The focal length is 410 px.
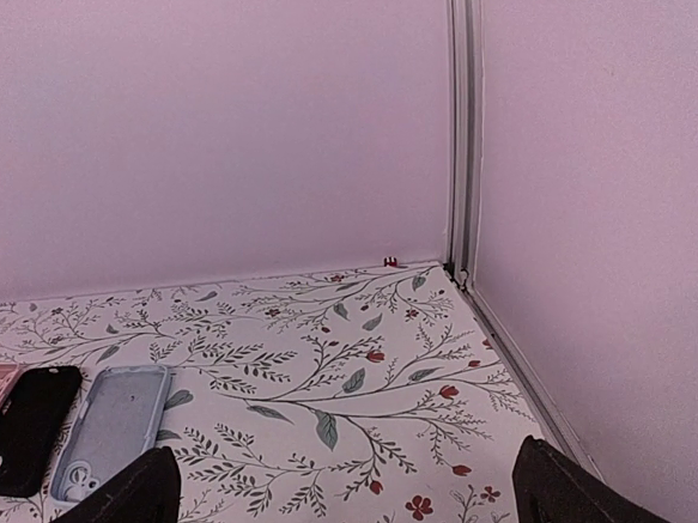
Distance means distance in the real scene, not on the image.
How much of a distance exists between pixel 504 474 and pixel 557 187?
0.735 ft

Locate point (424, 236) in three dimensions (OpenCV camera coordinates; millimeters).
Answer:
(98, -33, 523)

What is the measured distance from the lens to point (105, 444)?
25.4cm

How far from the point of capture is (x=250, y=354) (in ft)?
1.172

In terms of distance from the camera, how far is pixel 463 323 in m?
0.381

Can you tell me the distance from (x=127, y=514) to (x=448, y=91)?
1.596ft

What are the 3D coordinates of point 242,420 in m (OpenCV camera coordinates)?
(-0.080, 0.120, 0.285)

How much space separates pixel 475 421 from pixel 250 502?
16.6cm

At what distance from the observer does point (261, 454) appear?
0.257m

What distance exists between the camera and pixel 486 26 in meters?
0.375

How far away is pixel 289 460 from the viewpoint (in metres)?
0.253

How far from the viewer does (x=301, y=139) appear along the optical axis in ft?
1.479

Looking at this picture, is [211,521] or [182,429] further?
[182,429]

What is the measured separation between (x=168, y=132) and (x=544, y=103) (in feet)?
1.292

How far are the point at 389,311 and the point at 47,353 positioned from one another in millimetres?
379

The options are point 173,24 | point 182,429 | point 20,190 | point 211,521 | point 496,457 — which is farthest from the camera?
point 20,190

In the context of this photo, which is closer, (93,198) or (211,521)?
(211,521)

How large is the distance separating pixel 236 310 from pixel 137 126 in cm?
24.6

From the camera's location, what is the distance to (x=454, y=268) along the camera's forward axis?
1.707 feet

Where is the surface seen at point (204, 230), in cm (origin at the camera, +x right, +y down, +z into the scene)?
(-17.8, -3.9, 48.1)

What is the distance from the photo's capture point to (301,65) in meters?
0.414

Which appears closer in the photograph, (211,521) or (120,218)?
(211,521)

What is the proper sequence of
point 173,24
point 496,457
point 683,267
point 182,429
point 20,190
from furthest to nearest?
point 20,190
point 173,24
point 182,429
point 496,457
point 683,267
